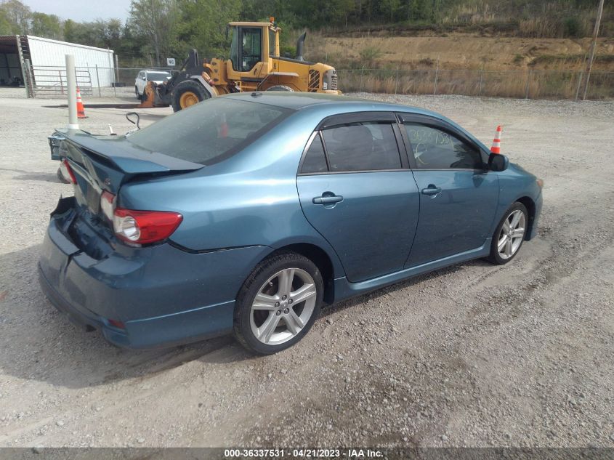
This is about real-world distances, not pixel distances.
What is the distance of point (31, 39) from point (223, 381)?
115 feet

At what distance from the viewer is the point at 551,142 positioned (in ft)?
47.1

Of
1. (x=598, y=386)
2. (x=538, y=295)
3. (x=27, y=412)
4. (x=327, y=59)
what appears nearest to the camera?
(x=27, y=412)

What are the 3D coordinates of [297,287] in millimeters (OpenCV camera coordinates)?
(-65, 397, 3137)

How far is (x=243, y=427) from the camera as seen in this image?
2461mm

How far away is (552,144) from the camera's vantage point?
13750 mm

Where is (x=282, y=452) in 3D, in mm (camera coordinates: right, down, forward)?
(-127, 1139, 2320)

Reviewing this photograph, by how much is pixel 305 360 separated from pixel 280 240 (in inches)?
34.2

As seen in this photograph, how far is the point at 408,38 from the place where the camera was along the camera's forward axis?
50.8 metres

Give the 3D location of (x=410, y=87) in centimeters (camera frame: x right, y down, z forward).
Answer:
(715, -986, 3138)

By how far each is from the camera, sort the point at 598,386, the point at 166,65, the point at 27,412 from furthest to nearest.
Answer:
the point at 166,65, the point at 598,386, the point at 27,412

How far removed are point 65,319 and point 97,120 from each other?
1462 centimetres

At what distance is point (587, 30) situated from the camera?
41.4 m

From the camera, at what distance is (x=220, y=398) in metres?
2.66

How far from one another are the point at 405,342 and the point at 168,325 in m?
1.72

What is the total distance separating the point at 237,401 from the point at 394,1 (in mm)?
65404

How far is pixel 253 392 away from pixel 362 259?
1.24 m

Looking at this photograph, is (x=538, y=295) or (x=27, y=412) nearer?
(x=27, y=412)

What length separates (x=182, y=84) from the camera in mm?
15781

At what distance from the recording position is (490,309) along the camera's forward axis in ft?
12.7

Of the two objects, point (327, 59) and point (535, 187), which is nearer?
point (535, 187)

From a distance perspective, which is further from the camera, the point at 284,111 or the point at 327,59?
the point at 327,59

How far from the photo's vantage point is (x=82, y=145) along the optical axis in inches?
112
